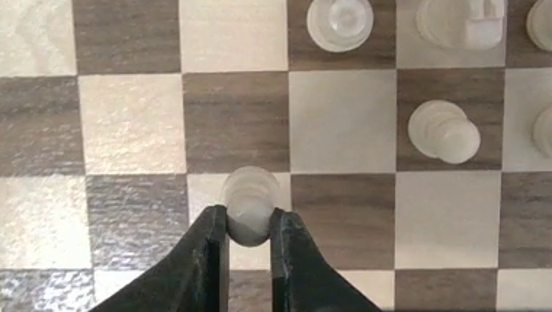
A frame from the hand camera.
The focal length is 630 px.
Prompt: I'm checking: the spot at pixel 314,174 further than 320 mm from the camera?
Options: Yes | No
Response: No

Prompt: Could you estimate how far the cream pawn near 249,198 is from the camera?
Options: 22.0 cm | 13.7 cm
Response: 13.7 cm

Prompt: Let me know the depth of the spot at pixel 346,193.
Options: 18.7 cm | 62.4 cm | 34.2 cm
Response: 18.7 cm

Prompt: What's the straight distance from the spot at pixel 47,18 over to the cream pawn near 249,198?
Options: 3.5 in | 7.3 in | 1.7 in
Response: 3.5 in

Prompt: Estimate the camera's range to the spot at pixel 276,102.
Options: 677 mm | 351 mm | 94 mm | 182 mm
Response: 182 mm

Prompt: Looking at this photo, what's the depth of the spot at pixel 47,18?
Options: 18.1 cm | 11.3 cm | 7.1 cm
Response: 18.1 cm

